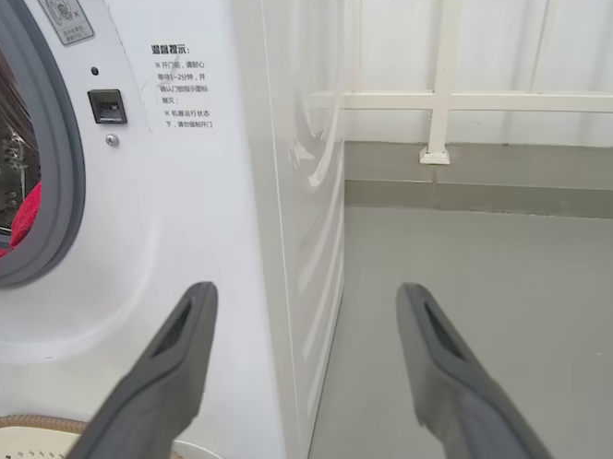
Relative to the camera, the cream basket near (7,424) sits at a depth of 47.1 cm.
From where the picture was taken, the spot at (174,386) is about 7.6 cm away.
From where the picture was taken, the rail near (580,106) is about 111.2 cm away.
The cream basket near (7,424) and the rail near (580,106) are 127.7 cm apart.
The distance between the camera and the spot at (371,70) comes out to 122.5 cm.
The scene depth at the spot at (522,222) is 107.5 cm.
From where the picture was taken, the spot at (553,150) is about 126.1 cm away.
